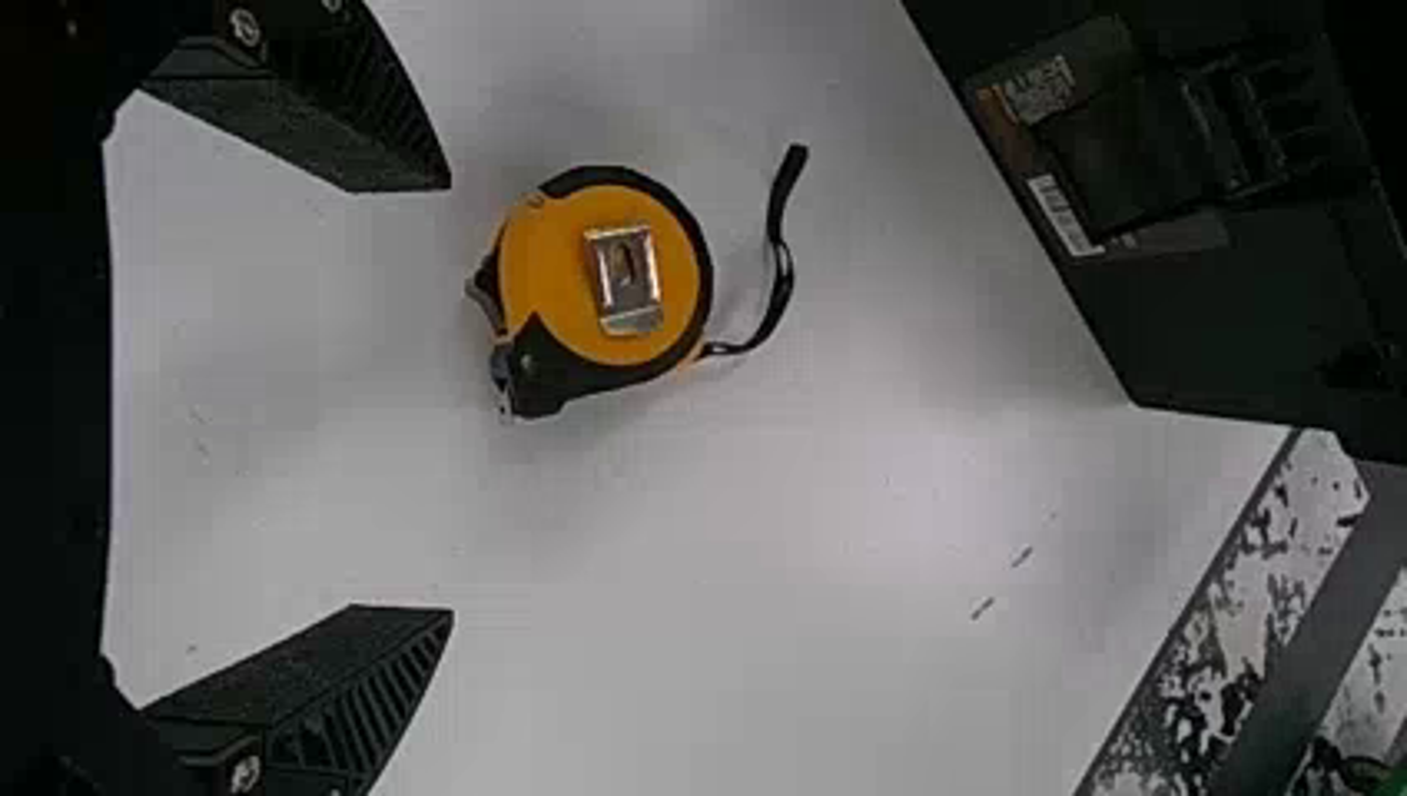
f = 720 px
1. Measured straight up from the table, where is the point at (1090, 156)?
It's 6.7 cm up.
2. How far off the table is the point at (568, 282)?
Its height is 3.9 cm.
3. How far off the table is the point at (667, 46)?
It's 0.0 cm up.
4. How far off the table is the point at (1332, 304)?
Its height is 12.2 cm.
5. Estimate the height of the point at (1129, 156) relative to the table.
It's 8.1 cm up.
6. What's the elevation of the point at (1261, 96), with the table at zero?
It's 12.5 cm up.
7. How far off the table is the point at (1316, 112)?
Its height is 13.6 cm.
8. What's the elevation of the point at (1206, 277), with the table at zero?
It's 7.8 cm up.
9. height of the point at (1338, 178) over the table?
Its height is 13.6 cm.
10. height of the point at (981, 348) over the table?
It's 0.0 cm up.
